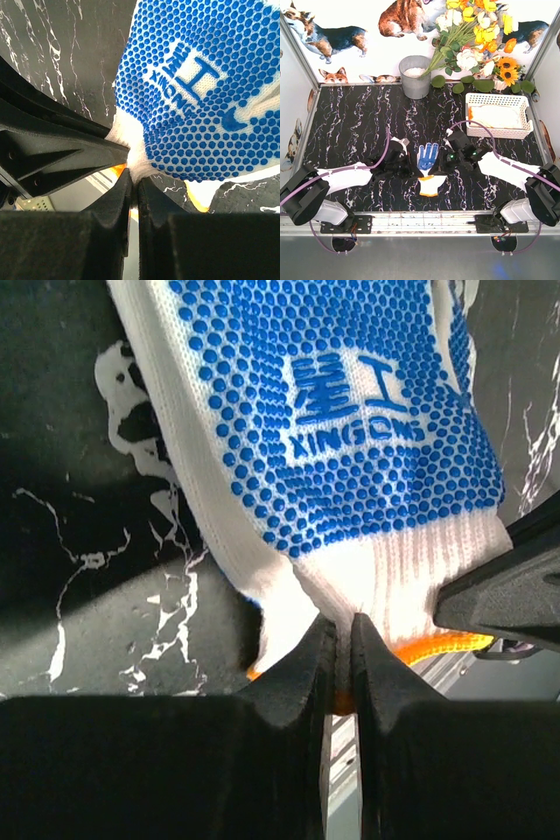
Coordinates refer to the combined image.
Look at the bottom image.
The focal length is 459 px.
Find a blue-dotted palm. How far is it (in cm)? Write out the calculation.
Location: (355, 432)
Edges: (178, 478), (478, 415)
Size in the image = √((478 − 178)² + (478 − 415)²) = 307 px
True size ≈ 9.4 cm
Distance from the camera = focal length × true size / size in the image = 459 × 9.4 / 307 = 14.1 cm
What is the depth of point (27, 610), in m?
0.126
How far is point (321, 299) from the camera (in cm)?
13.2
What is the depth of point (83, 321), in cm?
11.1
